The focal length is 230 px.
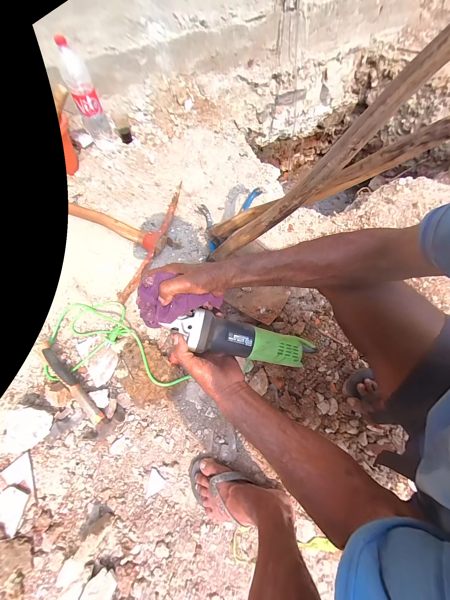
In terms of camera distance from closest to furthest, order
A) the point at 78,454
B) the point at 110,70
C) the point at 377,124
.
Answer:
the point at 377,124 → the point at 78,454 → the point at 110,70

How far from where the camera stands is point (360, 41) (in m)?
1.66

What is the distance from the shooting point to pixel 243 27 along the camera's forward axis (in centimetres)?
96.1

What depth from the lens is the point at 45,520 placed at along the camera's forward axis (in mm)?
580

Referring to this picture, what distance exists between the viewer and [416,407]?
0.38m

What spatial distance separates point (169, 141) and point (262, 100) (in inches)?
28.55

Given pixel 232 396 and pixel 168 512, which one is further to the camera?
pixel 168 512

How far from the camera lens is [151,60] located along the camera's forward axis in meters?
0.89

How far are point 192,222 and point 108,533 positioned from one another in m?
0.92

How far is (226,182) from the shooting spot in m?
0.87

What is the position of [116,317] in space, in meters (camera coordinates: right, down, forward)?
(-0.344, 0.056, 0.716)

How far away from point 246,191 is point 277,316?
1.718ft

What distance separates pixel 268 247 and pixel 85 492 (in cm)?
88.8

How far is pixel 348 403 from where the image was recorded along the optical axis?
0.61 meters

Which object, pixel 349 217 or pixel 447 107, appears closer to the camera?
pixel 349 217

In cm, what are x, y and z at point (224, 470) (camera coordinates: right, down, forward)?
(0.0, 40.7, 54.0)

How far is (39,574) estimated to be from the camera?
0.55 m

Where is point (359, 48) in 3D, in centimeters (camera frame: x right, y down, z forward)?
(99.2, -185.2, 166.7)

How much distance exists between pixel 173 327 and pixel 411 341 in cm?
39.8

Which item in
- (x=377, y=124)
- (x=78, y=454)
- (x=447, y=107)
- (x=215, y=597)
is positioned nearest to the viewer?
(x=377, y=124)

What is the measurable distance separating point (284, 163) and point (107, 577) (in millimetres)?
2382

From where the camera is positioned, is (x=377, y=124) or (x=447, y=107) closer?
(x=377, y=124)

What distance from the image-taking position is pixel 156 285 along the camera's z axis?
0.34m
